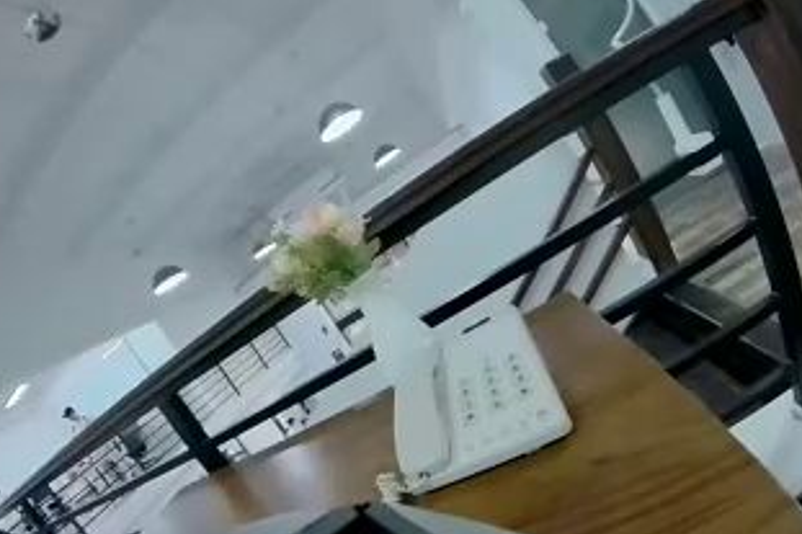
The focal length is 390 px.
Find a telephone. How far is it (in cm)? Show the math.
Pixel: (478, 403)
Endpoints: (395, 434), (543, 365)
Size in pixels = √((543 − 395)² + (434 − 365)²) = 163 px
True size ≈ 19.9 cm
Depth = focal length × true size ÷ size in pixels = 390 × 19.9 ÷ 163 = 47.6 cm
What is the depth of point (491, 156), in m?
0.749
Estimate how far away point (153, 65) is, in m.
3.129
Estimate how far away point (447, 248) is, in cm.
233.2
